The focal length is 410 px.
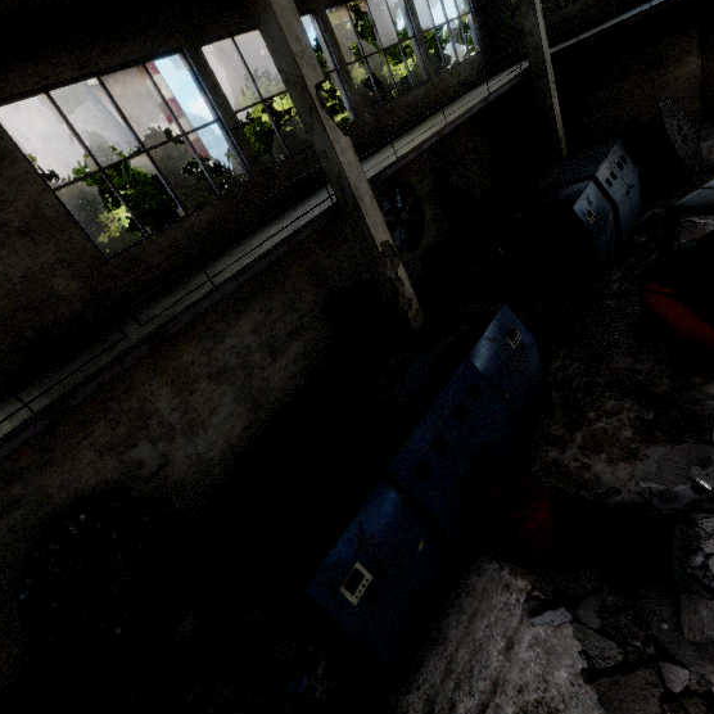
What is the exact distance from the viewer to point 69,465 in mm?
7056

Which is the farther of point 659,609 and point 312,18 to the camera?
point 312,18

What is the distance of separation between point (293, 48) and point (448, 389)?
568 centimetres

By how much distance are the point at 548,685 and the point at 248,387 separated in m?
7.40

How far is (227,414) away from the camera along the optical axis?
907cm

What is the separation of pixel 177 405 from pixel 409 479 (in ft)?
18.1

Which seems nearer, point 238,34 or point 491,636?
point 491,636

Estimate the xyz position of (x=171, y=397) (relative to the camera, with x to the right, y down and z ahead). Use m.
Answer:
(-3.72, 0.83, 8.21)

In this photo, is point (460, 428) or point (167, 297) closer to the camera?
point (460, 428)

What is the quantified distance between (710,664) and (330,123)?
27.1ft

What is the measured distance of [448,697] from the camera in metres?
4.26

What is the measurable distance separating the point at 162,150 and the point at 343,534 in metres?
23.9

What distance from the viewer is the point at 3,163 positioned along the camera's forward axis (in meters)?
6.33

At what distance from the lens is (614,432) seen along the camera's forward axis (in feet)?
19.6

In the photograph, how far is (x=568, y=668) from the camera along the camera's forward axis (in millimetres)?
4043

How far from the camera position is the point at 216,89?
862cm

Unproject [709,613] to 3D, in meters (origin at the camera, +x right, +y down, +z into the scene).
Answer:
(3.28, 2.40, 3.79)

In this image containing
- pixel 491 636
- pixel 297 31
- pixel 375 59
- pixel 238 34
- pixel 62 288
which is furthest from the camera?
pixel 375 59

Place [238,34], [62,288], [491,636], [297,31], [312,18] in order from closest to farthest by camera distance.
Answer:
1. [491,636]
2. [297,31]
3. [62,288]
4. [238,34]
5. [312,18]

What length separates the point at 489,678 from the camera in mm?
4245

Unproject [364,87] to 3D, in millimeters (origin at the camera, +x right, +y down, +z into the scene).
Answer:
(300, -11509, 17849)

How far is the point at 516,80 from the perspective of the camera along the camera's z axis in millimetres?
12795

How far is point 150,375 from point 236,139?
5359mm
